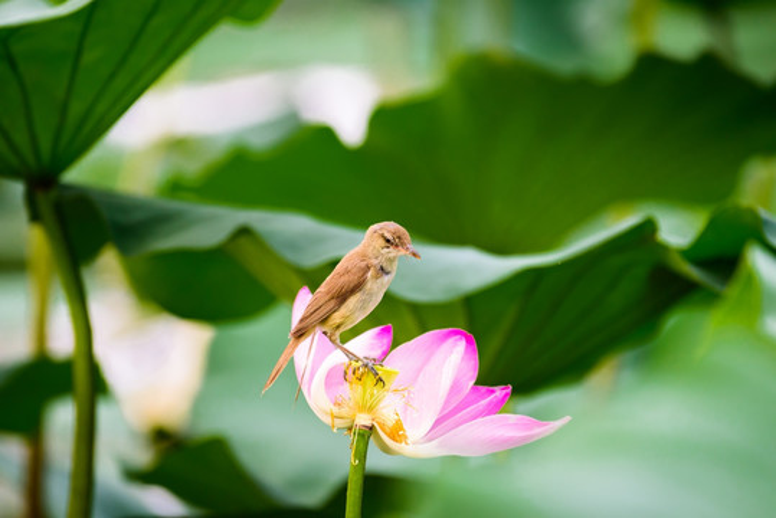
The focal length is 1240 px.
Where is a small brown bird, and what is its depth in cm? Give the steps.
Position in the image: (350, 291)
Edges: (262, 393), (403, 228)
Span in pixels = sqrt((403 - 262)^2 + (393 - 228)^2) = 217 px
Real span: about 16.6 cm
Depth = focal length * real span / span in pixels = 1240 * 16.6 / 217 = 94.9 cm
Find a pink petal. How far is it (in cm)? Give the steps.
Position in the image: (487, 436)
Edges: (403, 453), (570, 417)
Span in pixels = sqrt((570 - 403)^2 + (453 - 417)^2) = 171 px
Real span: about 12.3 cm
Depth = focal length * real span / span in pixels = 1240 * 12.3 / 171 = 89.2 cm
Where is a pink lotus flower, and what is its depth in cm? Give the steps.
Position in the image: (411, 394)
Edges: (295, 357), (552, 432)
Span in pixels = sqrt((552 - 295)^2 + (432 - 357)^2) = 268 px
Real span: about 20.2 cm
Depth = focal length * real span / span in pixels = 1240 * 20.2 / 268 = 93.5 cm
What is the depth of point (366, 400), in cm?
94.4
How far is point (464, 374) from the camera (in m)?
0.93
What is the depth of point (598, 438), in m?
1.15
